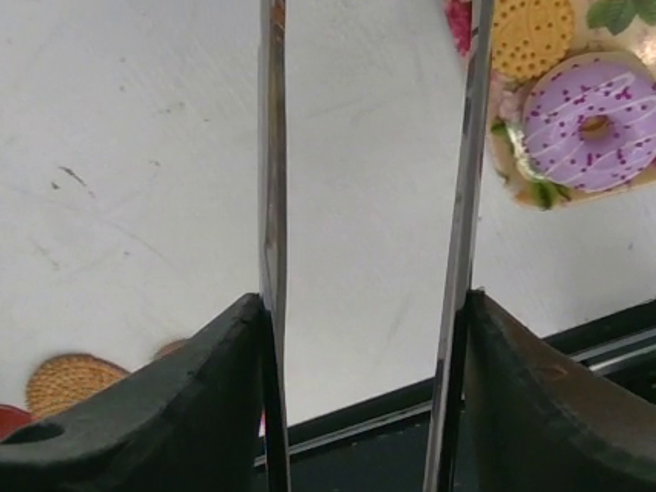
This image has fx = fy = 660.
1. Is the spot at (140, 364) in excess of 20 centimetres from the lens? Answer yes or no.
yes
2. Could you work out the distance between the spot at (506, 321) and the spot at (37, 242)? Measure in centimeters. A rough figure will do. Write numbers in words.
forty centimetres
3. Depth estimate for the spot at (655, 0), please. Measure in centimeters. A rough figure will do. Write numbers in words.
thirty centimetres
